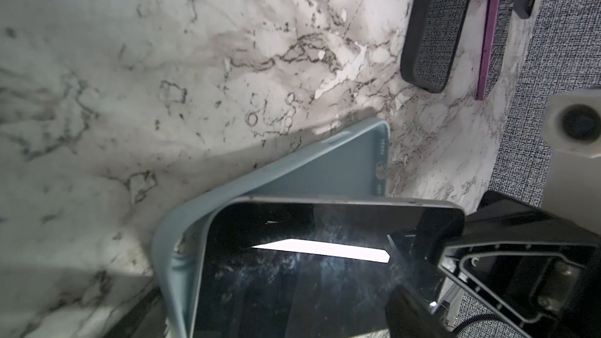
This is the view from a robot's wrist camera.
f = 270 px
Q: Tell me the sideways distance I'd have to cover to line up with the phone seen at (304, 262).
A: 0.6in to the right, roughly.
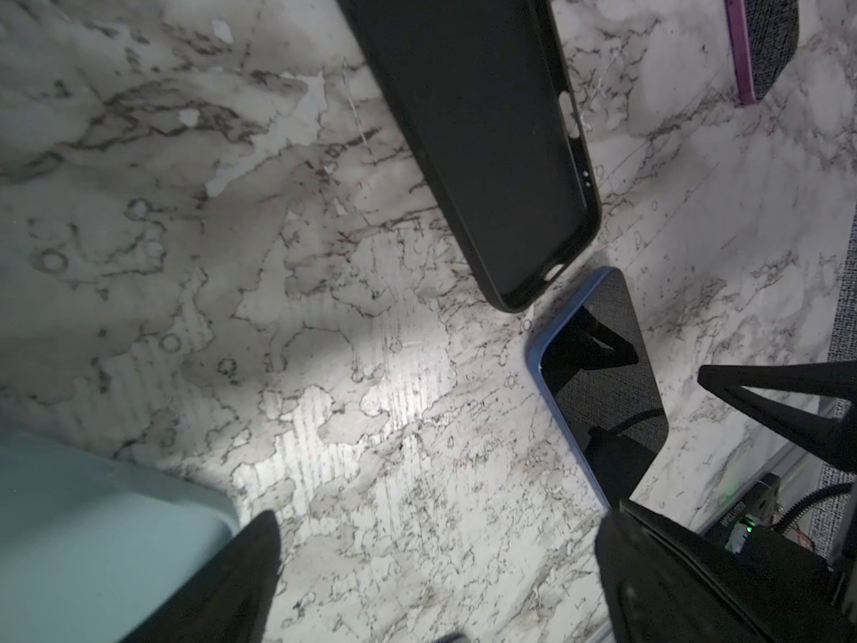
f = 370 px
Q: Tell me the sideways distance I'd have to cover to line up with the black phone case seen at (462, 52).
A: 0.5in to the right, roughly.
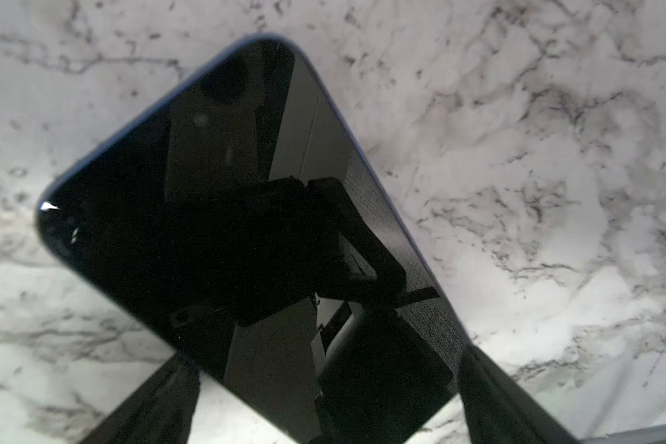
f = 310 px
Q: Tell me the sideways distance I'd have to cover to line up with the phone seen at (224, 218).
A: 1.0in to the left, roughly.
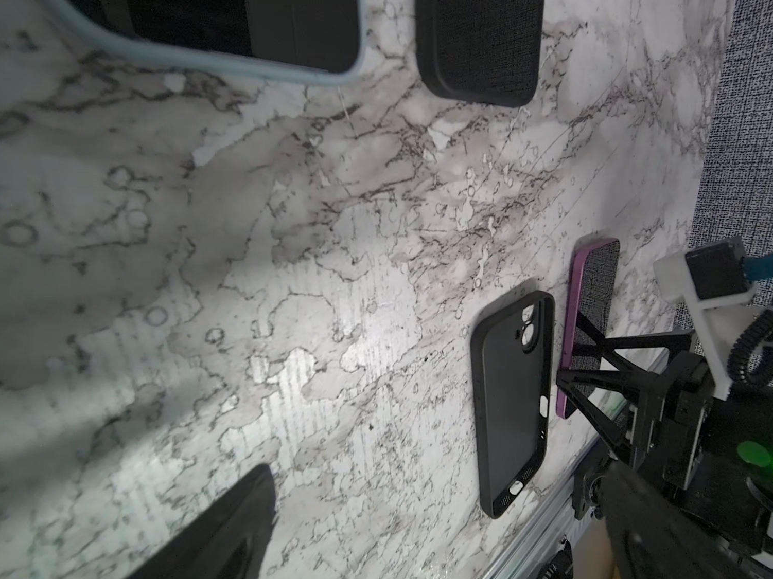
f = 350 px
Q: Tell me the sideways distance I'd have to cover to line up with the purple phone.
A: 5.2in to the right, roughly.
